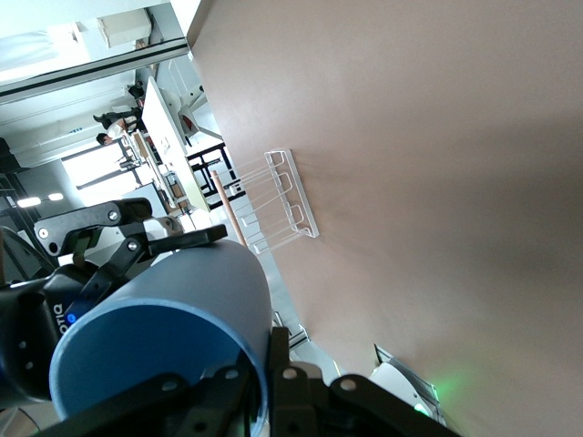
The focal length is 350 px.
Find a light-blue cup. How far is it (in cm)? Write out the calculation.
Pixel: (197, 309)
Edges: (73, 323), (268, 340)
Span in the image = sqrt((268 - 73)**2 + (340 - 323)**2) = 196 px
Real span ~ 6.9 cm
Distance = focal length * real span / span in the image = 350 * 6.9 / 196 = 12.3 cm
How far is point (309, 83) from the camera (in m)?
0.636
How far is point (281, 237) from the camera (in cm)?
119.1
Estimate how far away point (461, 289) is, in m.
0.518
